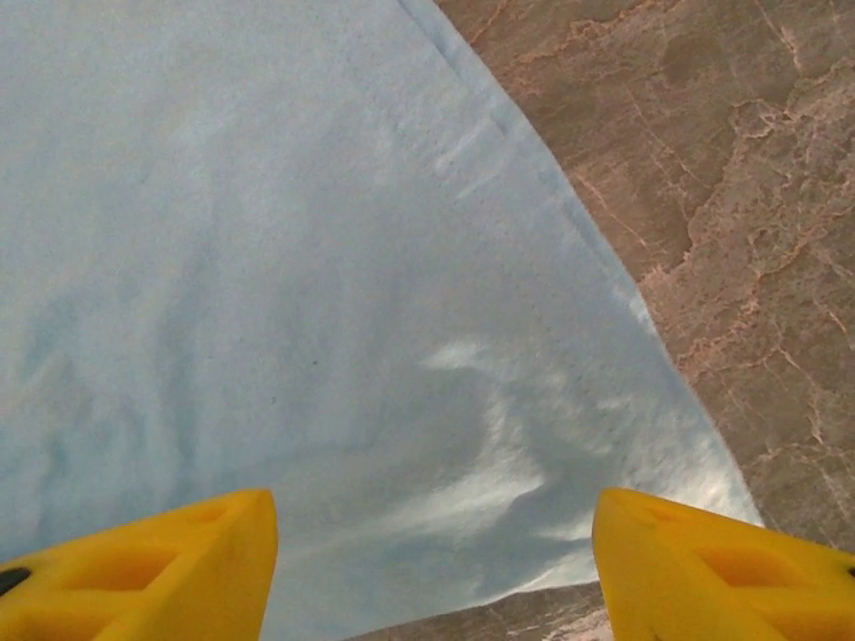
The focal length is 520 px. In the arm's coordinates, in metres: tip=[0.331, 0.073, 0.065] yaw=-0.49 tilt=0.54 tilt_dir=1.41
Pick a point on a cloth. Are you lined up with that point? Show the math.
Cloth: pixel (303, 266)
Spot straight below the gripper: (469, 456)
Offset right in the image ≈ -0.047 m
Offset up in the image ≈ 0.053 m
Image right, in the arm's axes = (cos(yaw), sin(yaw)) = (cos(-0.49), sin(-0.49)) = (0.882, -0.471)
Image up, in the arm's axes = (-sin(yaw), cos(yaw)) = (0.471, 0.882)
Move = offset right × image right + offset up × image up = -0.047 × (0.882, -0.471) + 0.053 × (0.471, 0.882) = (-0.016, 0.069) m
New position = tip + move = (0.331, 0.073) + (-0.016, 0.069) = (0.315, 0.142) m
Distance to move = √((-0.016)² + 0.069²) = 0.071 m
Lined up (within 0.02 m)? 0.071 ≥ 0.02, so no
